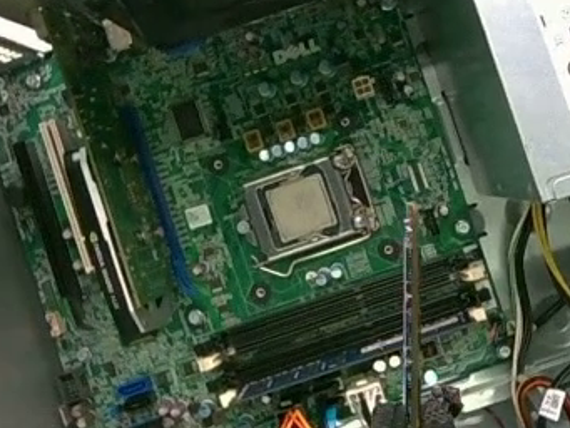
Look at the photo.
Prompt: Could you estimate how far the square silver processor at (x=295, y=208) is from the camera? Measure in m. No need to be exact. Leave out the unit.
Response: 0.37

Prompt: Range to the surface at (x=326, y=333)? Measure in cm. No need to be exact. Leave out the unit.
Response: 37

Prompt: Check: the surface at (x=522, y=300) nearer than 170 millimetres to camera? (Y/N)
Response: N

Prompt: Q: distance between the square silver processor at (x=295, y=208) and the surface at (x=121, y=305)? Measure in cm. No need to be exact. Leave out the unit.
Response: 11

